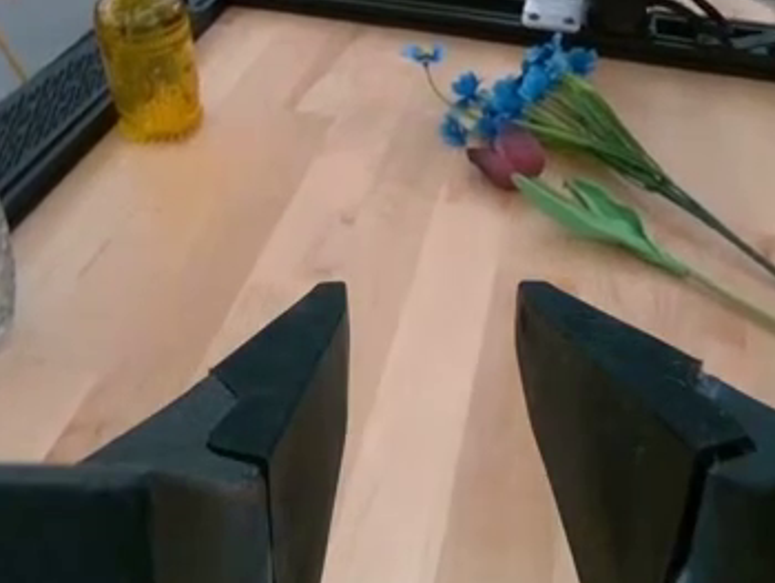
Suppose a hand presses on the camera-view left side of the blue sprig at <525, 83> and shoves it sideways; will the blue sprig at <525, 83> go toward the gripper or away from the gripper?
away from the gripper
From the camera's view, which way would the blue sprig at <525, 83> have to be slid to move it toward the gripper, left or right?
left
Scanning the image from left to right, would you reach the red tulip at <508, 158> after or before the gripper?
after
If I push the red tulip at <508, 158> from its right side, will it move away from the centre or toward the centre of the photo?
toward the centre
